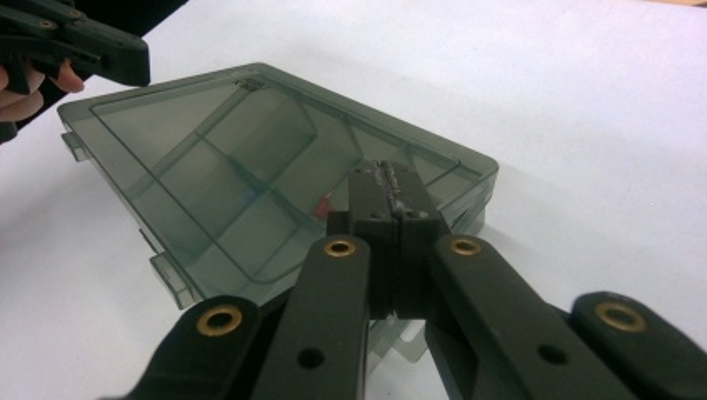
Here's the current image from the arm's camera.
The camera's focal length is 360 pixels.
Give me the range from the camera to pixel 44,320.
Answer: 10.3 in
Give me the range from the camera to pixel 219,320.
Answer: 2.4 in
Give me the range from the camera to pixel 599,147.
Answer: 8.1 in
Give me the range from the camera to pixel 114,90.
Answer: 16.7 in
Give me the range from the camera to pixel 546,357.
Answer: 2.0 in
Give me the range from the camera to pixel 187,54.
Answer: 16.7 in
